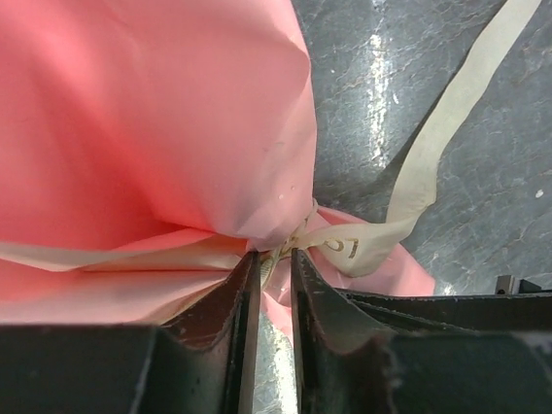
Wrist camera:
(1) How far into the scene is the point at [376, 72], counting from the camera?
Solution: 7.8 in
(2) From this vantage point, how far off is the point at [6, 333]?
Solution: 1.3 in
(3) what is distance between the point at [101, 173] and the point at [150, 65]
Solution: 2.1 in
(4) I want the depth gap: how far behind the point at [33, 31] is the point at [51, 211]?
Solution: 0.9 in
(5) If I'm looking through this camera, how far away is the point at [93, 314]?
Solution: 5.8 in
